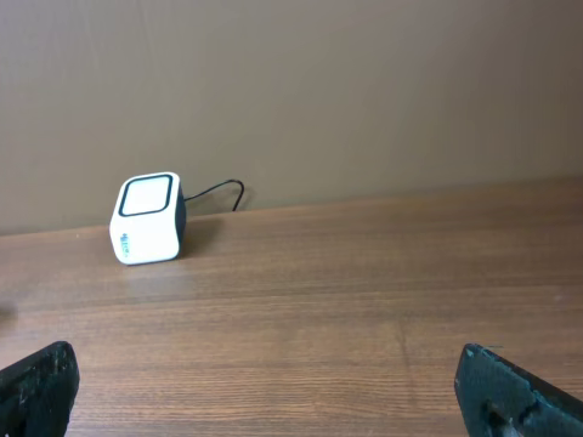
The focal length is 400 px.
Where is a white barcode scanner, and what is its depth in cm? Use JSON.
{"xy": [151, 214], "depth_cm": 52.0}
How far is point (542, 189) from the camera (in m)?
0.56
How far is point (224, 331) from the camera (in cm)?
38.7
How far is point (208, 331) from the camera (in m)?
0.39
